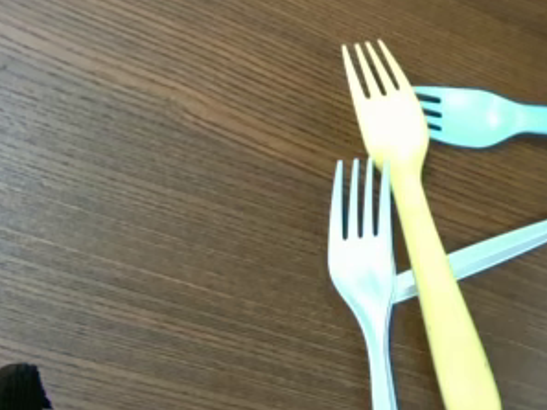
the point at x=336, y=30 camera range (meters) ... 0.25
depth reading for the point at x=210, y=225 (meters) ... 0.23
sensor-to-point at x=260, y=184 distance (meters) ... 0.24
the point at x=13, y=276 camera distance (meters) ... 0.22
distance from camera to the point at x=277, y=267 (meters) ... 0.23
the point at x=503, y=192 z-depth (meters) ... 0.25
